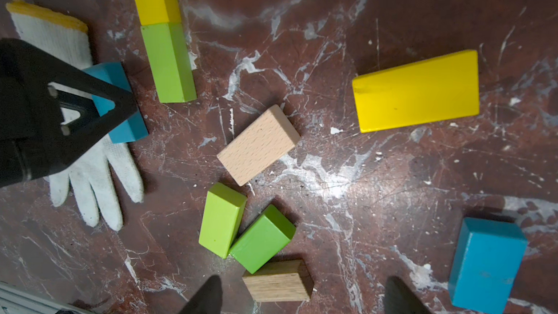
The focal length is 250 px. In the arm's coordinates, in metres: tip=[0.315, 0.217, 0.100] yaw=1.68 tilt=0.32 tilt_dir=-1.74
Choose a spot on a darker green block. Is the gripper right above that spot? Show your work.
Darker green block: pixel (264, 238)
Where the gripper would land: (343, 173)
Gap right in the image ≈ -0.058 m
Gap up in the image ≈ -0.057 m
Image right, in the arm's axes = (cos(yaw), sin(yaw)) = (cos(1.68), sin(1.68)) = (-0.109, 0.994)
Image up, in the arm's axes = (-sin(yaw), cos(yaw)) = (-0.994, -0.109)
Move = gap right × image right + gap up × image up = -0.058 × (-0.109, 0.994) + (-0.057) × (-0.994, -0.109) = (0.063, -0.051) m
Target = tip + move = (0.315, 0.217) + (0.063, -0.051) = (0.378, 0.166) m
Length of the move = √(0.063² + (-0.051)²) = 0.081 m
Lined up (within 0.02 m)? 0.081 ≥ 0.02, so no
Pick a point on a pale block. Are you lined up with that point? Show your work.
Pale block: pixel (259, 143)
Where the gripper would land: (343, 173)
Gap right in the image ≈ -0.056 m
Gap up in the image ≈ 0.020 m
Image right, in the arm's axes = (cos(yaw), sin(yaw)) = (cos(1.68), sin(1.68)) = (-0.109, 0.994)
Image up, in the arm's axes = (-sin(yaw), cos(yaw)) = (-0.994, -0.109)
Move = gap right × image right + gap up × image up = -0.056 × (-0.109, 0.994) + 0.020 × (-0.994, -0.109) = (-0.014, -0.058) m
Target = tip + move = (0.315, 0.217) + (-0.014, -0.058) = (0.301, 0.159) m
Length of the move = √((-0.014)² + (-0.058)²) = 0.060 m
Lined up (within 0.02 m)? 0.060 ≥ 0.02, so no
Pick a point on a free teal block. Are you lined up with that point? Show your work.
Free teal block: pixel (486, 265)
Where the gripper would land: (343, 173)
Gap right in the image ≈ 0.094 m
Gap up in the image ≈ -0.038 m
Image right, in the arm's axes = (cos(yaw), sin(yaw)) = (cos(1.68), sin(1.68)) = (-0.109, 0.994)
Image up, in the arm's axes = (-sin(yaw), cos(yaw)) = (-0.994, -0.109)
Move = gap right × image right + gap up × image up = 0.094 × (-0.109, 0.994) + (-0.038) × (-0.994, -0.109) = (0.028, 0.098) m
Target = tip + move = (0.315, 0.217) + (0.028, 0.098) = (0.343, 0.315) m
Length of the move = √(0.028² + 0.098²) = 0.102 m
Lined up (within 0.02 m)? 0.102 ≥ 0.02, so no
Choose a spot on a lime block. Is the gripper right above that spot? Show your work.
Lime block: pixel (222, 218)
Where the gripper would land: (343, 173)
Gap right in the image ≈ -0.095 m
Gap up in the image ≈ -0.047 m
Image right, in the arm's axes = (cos(yaw), sin(yaw)) = (cos(1.68), sin(1.68)) = (-0.109, 0.994)
Image up, in the arm's axes = (-sin(yaw), cos(yaw)) = (-0.994, -0.109)
Move = gap right × image right + gap up × image up = -0.095 × (-0.109, 0.994) + (-0.047) × (-0.994, -0.109) = (0.057, -0.089) m
Target = tip + move = (0.315, 0.217) + (0.057, -0.089) = (0.372, 0.128) m
Length of the move = √(0.057² + (-0.089)²) = 0.106 m
Lined up (within 0.02 m)? 0.106 ≥ 0.02, so no
